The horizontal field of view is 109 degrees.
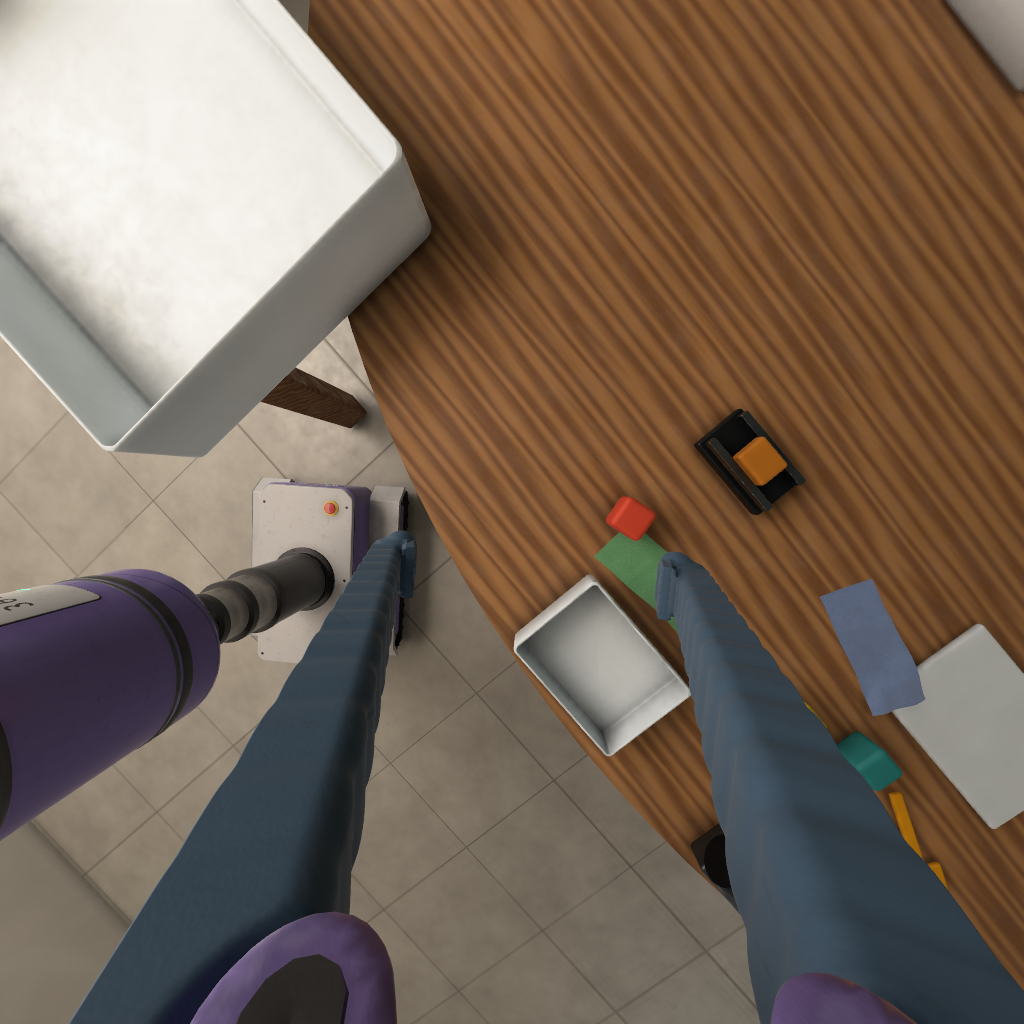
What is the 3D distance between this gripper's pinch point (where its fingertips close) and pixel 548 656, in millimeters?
340

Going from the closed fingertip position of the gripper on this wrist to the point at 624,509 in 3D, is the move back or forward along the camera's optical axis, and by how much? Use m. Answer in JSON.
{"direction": "forward", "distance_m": 0.214}

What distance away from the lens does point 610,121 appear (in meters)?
0.518

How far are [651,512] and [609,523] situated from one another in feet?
0.195

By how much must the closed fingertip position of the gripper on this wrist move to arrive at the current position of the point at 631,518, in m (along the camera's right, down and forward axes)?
(0.149, -0.038, 0.213)

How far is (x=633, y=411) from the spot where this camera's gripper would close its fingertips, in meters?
0.359

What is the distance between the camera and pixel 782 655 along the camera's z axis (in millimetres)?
568

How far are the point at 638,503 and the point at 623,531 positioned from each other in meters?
0.044

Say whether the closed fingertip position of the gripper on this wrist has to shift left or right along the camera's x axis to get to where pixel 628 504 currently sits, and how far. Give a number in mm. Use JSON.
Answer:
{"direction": "right", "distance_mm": 145}

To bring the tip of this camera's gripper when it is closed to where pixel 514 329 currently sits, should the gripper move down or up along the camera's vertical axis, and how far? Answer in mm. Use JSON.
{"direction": "up", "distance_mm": 321}

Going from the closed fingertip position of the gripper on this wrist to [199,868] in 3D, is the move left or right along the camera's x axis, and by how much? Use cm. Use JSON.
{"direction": "left", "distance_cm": 6.0}

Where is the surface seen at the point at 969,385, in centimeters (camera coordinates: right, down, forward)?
(65.5, -18.1, 52.3)

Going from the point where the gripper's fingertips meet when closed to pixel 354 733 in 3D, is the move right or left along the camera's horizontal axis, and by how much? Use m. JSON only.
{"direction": "left", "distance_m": 0.052}

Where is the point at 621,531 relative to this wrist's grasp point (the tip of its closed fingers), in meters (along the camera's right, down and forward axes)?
(0.137, -0.019, 0.219)

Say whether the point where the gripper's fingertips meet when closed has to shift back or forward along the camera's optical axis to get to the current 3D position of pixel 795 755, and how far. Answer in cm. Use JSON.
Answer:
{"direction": "back", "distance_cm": 22.1}

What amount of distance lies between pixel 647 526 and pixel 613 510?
0.055 metres

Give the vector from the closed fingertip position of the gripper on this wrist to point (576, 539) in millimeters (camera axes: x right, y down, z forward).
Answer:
(82, -4, 270)

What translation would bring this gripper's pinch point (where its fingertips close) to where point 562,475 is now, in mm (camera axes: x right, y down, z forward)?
(59, -103, 263)

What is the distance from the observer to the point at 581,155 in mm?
524

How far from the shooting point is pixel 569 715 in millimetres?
593
